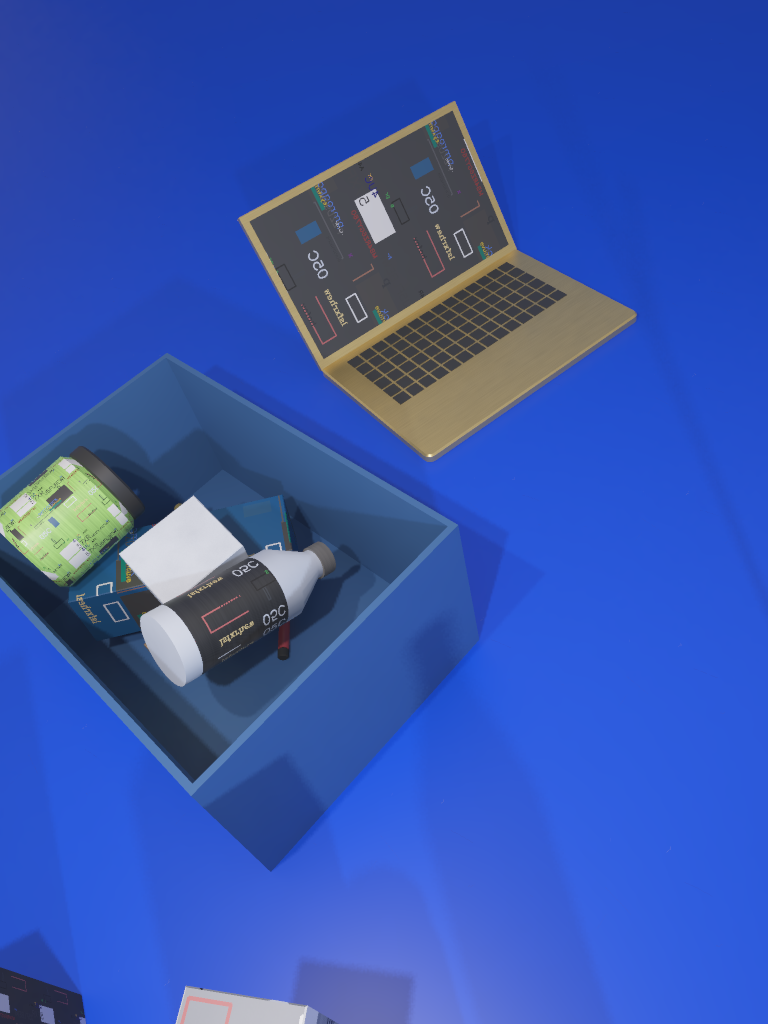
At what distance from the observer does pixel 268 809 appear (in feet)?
1.881

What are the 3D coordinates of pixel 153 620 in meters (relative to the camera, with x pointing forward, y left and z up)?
(0.591, 0.172, -0.081)

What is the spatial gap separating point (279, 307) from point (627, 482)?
1.825 ft

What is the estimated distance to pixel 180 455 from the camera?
859mm

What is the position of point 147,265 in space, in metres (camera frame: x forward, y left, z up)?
(1.239, 0.370, 0.385)

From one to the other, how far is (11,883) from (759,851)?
58.7cm

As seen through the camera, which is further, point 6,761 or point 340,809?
point 6,761

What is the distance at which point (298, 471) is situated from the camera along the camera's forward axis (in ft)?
2.421

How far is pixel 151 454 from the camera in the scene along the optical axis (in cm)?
82.9

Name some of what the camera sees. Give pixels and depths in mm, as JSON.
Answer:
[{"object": "laptop", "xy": [423, 287], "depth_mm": 1018}, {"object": "jar", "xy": [70, 516], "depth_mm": 667}]

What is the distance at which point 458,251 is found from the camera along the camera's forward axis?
3.379 ft

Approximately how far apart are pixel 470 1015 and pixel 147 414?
59.4 centimetres

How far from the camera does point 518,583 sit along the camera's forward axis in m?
0.747

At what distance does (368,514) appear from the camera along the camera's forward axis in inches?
27.01

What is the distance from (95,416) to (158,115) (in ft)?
3.661

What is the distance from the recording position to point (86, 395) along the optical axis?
1.056 metres

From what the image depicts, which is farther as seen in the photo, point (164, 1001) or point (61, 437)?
point (61, 437)

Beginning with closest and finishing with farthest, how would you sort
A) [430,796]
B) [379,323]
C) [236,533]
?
[430,796], [236,533], [379,323]
